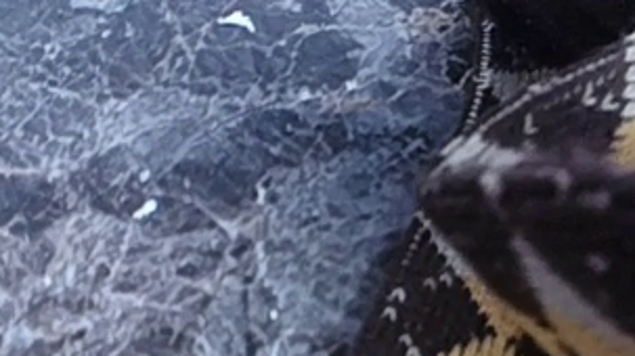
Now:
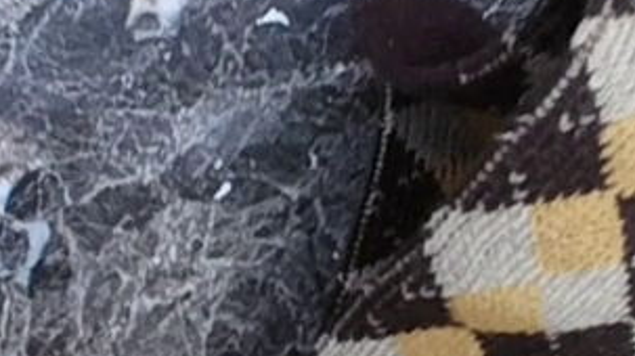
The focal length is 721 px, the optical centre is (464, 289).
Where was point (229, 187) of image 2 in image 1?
[154, 206]
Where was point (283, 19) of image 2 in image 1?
[249, 25]
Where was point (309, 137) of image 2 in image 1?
[259, 165]
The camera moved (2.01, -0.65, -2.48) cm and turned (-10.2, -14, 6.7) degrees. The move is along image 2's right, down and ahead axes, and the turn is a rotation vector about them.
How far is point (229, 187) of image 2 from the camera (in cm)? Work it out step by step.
Match in image 1: (154, 206)
Lens distortion: too large to triangulate
Estimated depth ≈ 12.2 cm
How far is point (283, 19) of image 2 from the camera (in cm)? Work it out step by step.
Match in image 1: (249, 25)
Lens distortion: too large to triangulate
Estimated depth ≈ 12.8 cm
